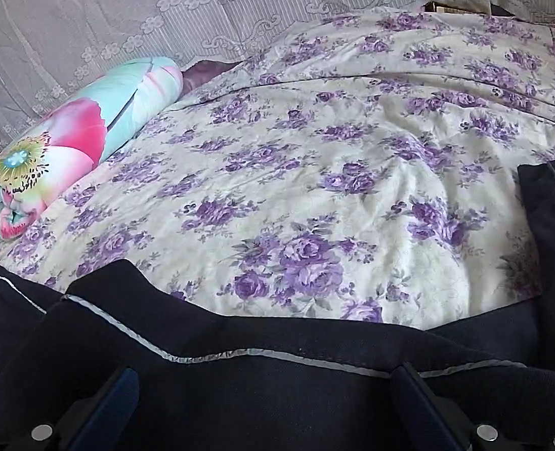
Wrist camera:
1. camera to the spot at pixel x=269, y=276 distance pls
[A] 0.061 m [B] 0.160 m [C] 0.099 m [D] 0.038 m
B
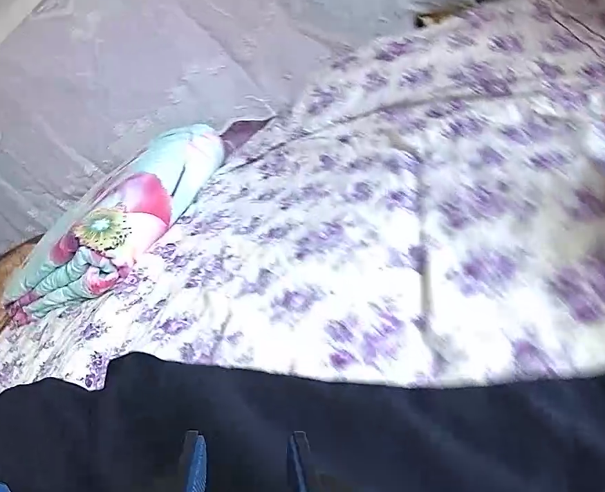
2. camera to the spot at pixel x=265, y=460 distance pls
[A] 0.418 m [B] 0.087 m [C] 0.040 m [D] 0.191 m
D
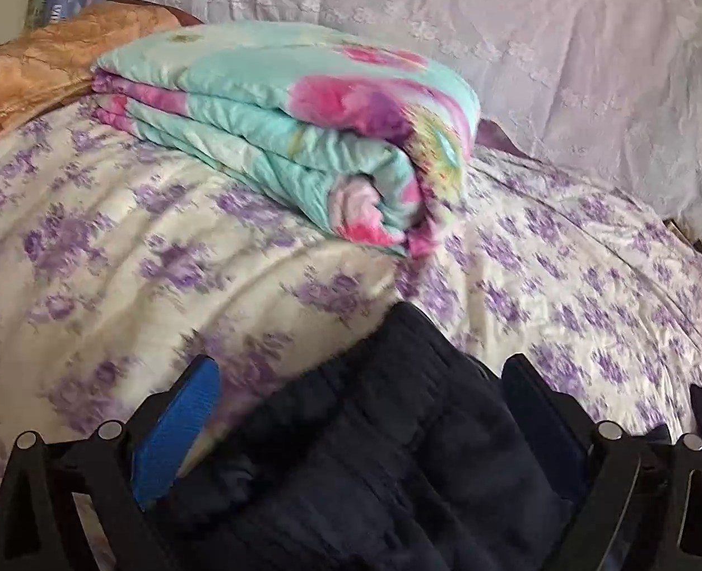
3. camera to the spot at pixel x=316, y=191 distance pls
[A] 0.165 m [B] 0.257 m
B
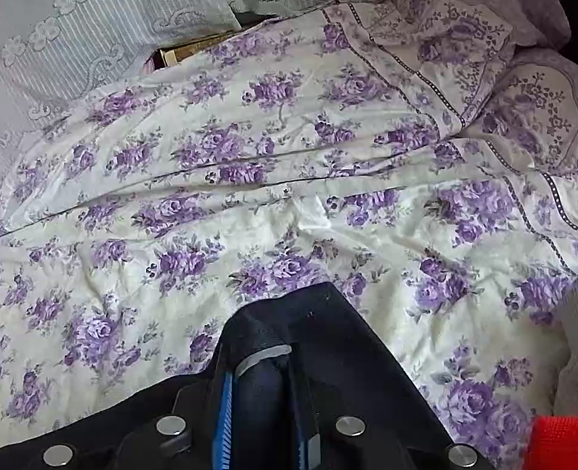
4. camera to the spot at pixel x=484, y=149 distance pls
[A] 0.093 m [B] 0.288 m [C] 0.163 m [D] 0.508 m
B
